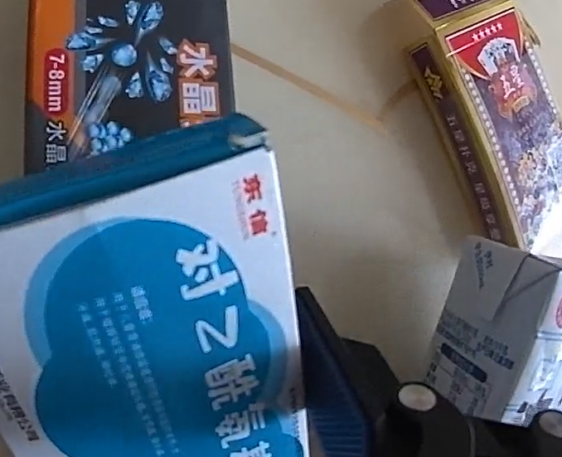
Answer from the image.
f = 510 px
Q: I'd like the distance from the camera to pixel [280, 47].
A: 16.0 centimeters.
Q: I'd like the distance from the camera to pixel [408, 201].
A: 17.7 centimeters.
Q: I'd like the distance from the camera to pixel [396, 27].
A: 18.1 centimeters.
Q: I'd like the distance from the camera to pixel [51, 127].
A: 10.3 centimeters.
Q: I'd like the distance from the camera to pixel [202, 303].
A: 8.1 centimeters.
